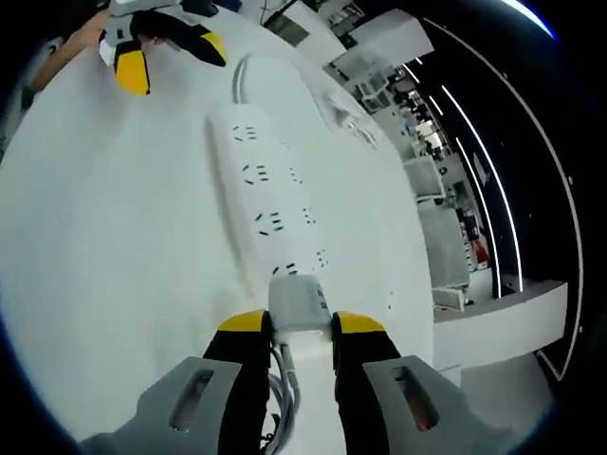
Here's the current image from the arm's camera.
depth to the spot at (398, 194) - 63.1 centimetres
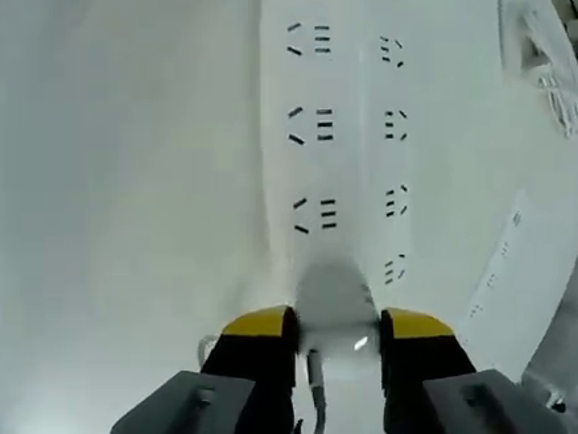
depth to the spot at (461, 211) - 22.3 centimetres
